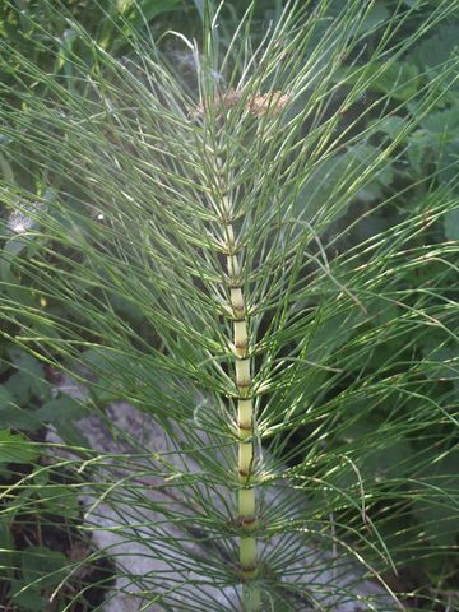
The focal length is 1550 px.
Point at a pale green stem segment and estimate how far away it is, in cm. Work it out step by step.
Pixel: (241, 416)
Endpoints: (218, 160), (253, 607)
Size in the image = sqrt((253 - 218)^2 + (607 - 160)^2) = 448 px
True size ≈ 34.0 cm
Depth = focal length * true size / size in the image = 1550 * 34.0 / 448 = 117.6 cm
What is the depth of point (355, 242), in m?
1.555
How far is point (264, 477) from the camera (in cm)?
118.6
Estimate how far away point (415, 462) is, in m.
1.436
